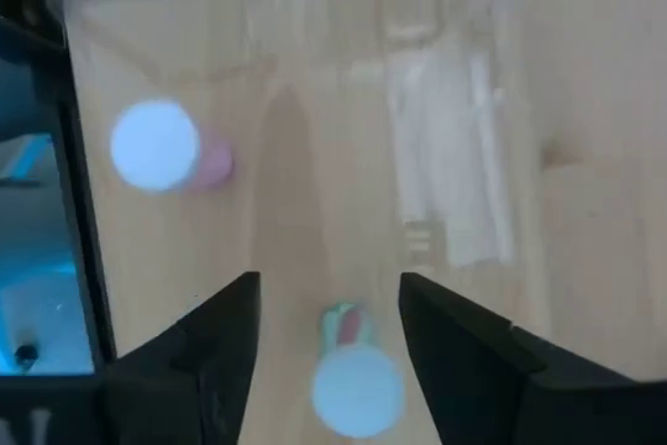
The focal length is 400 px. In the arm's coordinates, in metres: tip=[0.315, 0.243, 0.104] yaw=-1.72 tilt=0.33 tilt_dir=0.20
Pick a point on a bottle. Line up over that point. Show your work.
Bottle: pixel (357, 378)
Where the gripper would land: (338, 254)
Gap right in the picture ≈ 0.006 m
Gap up in the picture ≈ -0.028 m
Picture right, in the arm's axes = (cos(yaw), sin(yaw)) = (cos(-1.72), sin(-1.72)) = (-0.149, -0.989)
Picture up, in the arm's axes = (-sin(yaw), cos(yaw)) = (0.989, -0.149)
Move = gap right * picture right + gap up * picture up = 0.006 * (-0.149, -0.989) + (-0.028) * (0.989, -0.149) = (-0.029, -0.002) m
Goal = tip + move = (0.315, 0.243) + (-0.029, -0.002) = (0.286, 0.241) m
Distance to move = sqrt((-0.029)^2 + (-0.002)^2) = 0.029 m
Lined up to begin with (within 0.02 m)? 0.029 >= 0.02, so no
